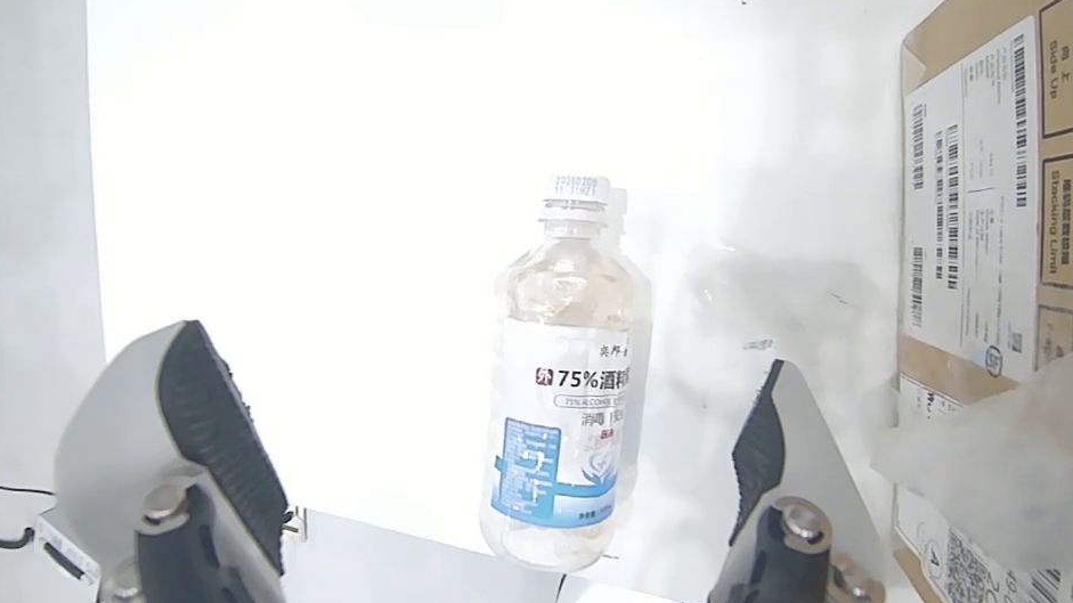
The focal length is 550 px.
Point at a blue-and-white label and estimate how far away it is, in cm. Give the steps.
Location: (559, 377)
Endpoints: (546, 525), (566, 327)
Span in the image = sqrt((566 - 546)^2 + (525 - 327)^2) = 199 px
Physical span ≈ 8.8 cm
Depth = focal length * physical span / span in the image = 550 * 8.8 / 199 = 24.3 cm
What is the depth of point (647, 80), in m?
0.257
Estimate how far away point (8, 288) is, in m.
1.265
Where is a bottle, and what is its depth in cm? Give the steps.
Location: (565, 315)
Endpoints: (546, 569), (575, 175)
Span in the image = sqrt((575 - 546)^2 + (569 - 175)^2) = 395 px
Physical span ≈ 17.8 cm
Depth = focal length * physical span / span in the image = 550 * 17.8 / 395 = 24.8 cm
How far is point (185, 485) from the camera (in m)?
0.088
